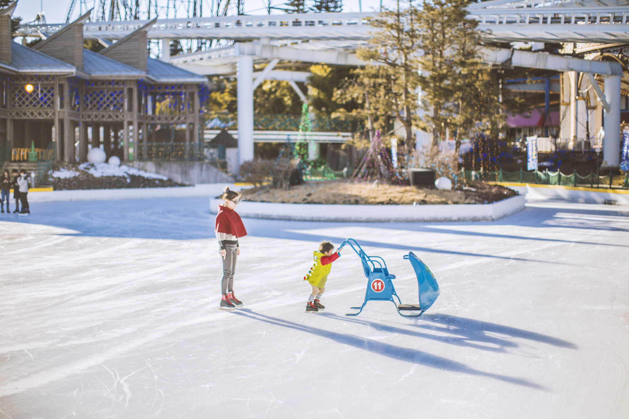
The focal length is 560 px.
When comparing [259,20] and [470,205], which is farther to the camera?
[259,20]

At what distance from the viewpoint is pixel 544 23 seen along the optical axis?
3019 cm

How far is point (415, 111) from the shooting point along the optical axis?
28328 mm

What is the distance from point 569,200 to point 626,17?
9.99 meters

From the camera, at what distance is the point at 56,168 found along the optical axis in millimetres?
29172

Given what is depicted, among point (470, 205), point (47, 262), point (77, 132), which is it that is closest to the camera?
point (47, 262)

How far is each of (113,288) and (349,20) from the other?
28.3 metres

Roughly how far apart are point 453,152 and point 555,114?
31.8 meters

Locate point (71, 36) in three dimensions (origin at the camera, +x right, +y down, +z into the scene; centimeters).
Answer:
(-1384, -986, 3181)

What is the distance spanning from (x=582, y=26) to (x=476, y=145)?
11.4 metres

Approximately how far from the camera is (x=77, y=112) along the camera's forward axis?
32188mm

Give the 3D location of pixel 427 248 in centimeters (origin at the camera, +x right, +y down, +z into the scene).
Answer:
(246, 85, 1220)

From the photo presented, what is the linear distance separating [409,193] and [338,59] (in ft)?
68.6

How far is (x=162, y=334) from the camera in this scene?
20.0 ft

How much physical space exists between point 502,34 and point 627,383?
29230 millimetres

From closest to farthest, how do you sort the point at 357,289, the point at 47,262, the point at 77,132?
the point at 357,289 < the point at 47,262 < the point at 77,132

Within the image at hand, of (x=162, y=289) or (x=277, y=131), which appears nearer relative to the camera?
(x=162, y=289)

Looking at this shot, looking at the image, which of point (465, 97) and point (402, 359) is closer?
point (402, 359)

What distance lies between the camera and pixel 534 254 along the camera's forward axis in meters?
11.5

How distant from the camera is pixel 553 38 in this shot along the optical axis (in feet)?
98.6

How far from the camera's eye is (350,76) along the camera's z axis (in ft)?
151

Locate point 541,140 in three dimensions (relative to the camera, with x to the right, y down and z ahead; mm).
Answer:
(19257, -5845, 47438)

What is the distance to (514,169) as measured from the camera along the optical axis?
38.2m
